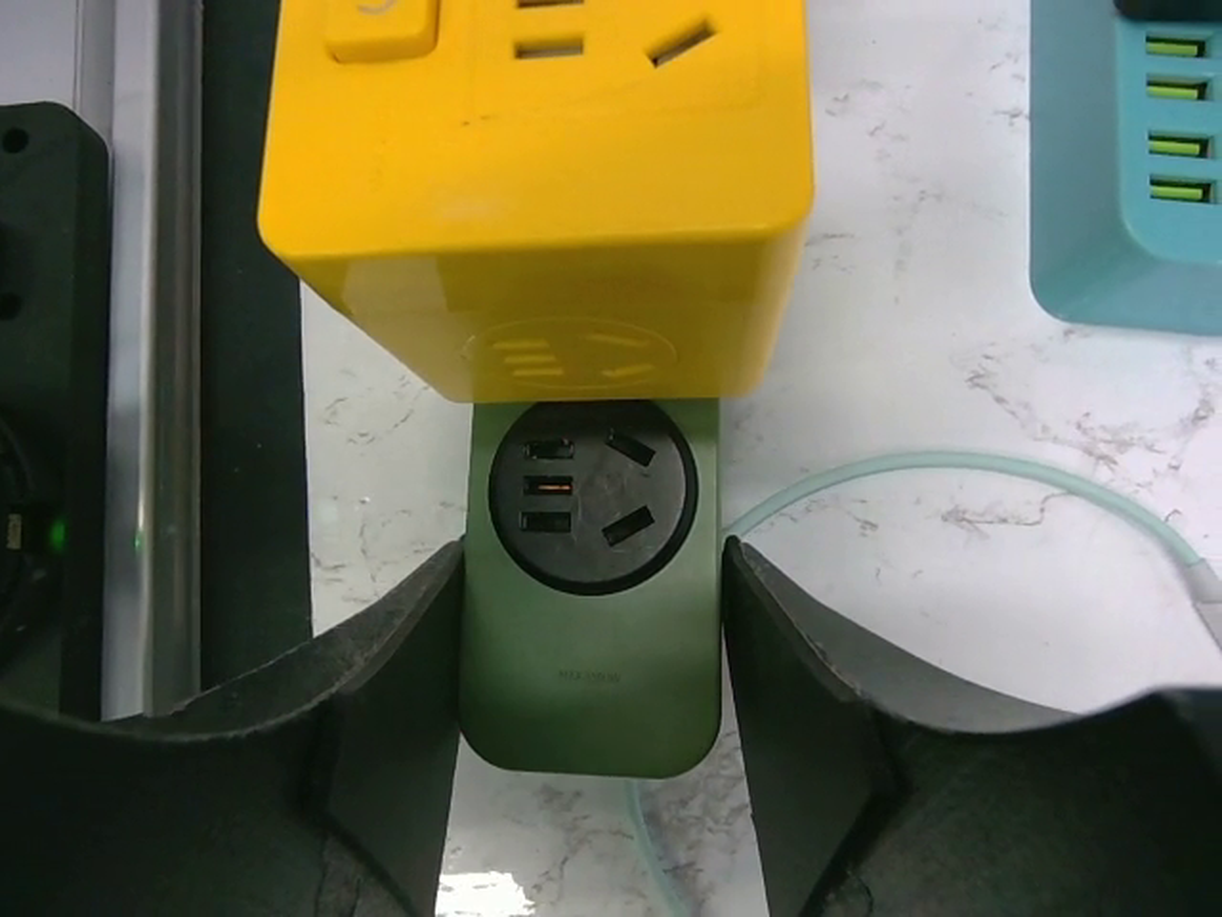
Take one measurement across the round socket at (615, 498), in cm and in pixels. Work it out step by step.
Actual size ≈ 3.6 cm
Endpoints: (489, 498), (695, 498)
Size in pixels = 695 − 489 = 206 px
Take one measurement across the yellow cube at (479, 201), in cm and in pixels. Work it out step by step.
Actual size ≈ 5.7 cm
Endpoints: (262, 201), (810, 201)
Size in pixels = 810 − 262 = 548 px
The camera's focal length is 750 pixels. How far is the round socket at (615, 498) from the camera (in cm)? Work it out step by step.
Distance from the camera = focal length × actual size ÷ size in pixels = 750 × 3.6 ÷ 206 = 13.1 cm
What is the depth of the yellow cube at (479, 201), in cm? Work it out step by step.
Distance from the camera = focal length × actual size ÷ size in pixels = 750 × 5.7 ÷ 548 = 7.8 cm
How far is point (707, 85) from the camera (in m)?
0.077
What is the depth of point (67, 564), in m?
0.151
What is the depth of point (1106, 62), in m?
0.148
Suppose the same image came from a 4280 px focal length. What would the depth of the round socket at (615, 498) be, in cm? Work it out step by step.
Distance from the camera = focal length × actual size ÷ size in pixels = 4280 × 3.6 ÷ 206 = 74.8 cm
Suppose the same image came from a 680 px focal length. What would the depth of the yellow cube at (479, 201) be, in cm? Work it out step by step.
Distance from the camera = focal length × actual size ÷ size in pixels = 680 × 5.7 ÷ 548 = 7.1 cm
